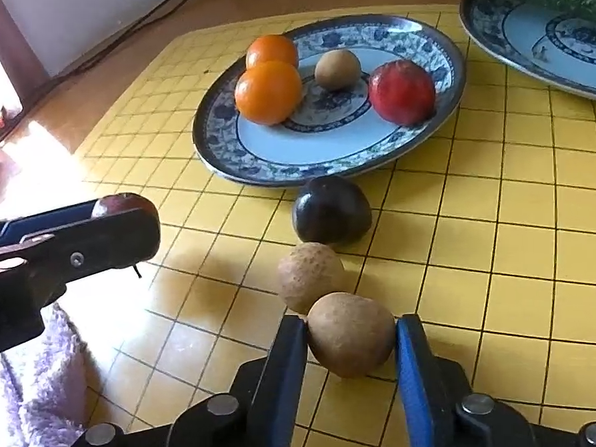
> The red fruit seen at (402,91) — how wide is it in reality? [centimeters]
About 2.9 cm.
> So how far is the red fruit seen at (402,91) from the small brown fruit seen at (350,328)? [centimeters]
About 10.4 cm.
